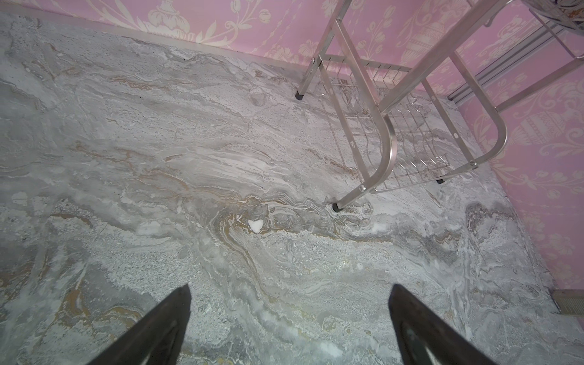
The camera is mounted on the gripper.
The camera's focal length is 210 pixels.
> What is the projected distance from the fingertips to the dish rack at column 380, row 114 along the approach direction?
7.5 inches
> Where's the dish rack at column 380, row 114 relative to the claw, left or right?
right
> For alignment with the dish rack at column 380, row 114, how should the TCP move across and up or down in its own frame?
right: 4.4 inches; up: 1.6 inches
